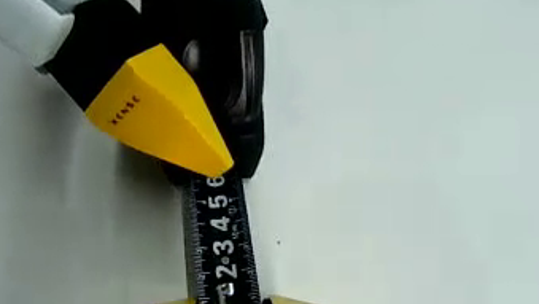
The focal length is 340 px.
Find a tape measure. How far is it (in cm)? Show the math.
Position in the image: (218, 236)
Opposite edges: (186, 256), (252, 245)
Apparent size = √((252 - 186)² + (256 - 245)²) = 67 px
Physical size ≈ 2.5 cm
Depth = focal length · physical size / apparent size = 340 · 2.5 / 67 = 12.7 cm
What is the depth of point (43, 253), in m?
0.135
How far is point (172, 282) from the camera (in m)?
0.130
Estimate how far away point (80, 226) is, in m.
0.143
